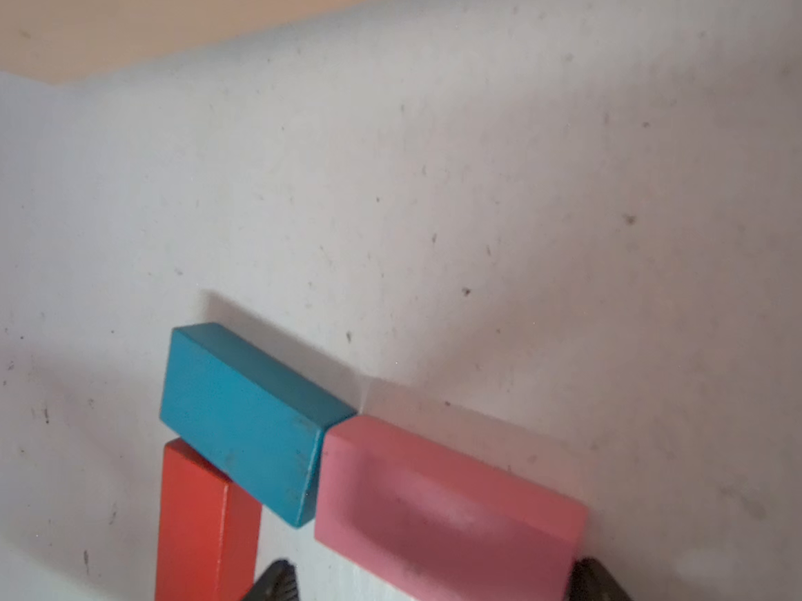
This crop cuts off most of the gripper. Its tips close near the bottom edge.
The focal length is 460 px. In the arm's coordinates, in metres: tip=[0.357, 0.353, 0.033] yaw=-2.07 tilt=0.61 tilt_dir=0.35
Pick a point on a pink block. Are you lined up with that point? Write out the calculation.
Pink block: at (443, 525)
Going straight down, the gripper lands at: (457, 569)
Error right in the image: about -0.003 m
Error up in the image: about 0.008 m
Image right, in the arm's axes = (cos(yaw), sin(yaw)) = (cos(-2.07), sin(-2.07)) = (-0.479, -0.878)
Image up, in the arm's axes = (-sin(yaw), cos(yaw)) = (0.878, -0.479)
Move = error right * image right + error up * image up = -0.003 * (-0.479, -0.878) + 0.008 * (0.878, -0.479) = (0.008, -0.001) m
Goal = tip + move = (0.357, 0.353) + (0.008, -0.001) = (0.365, 0.352) m
Distance to move = sqrt(0.008^2 + (-0.001)^2) = 0.008 m
Lined up (within 0.02 m)? 0.008 < 0.02, so yes
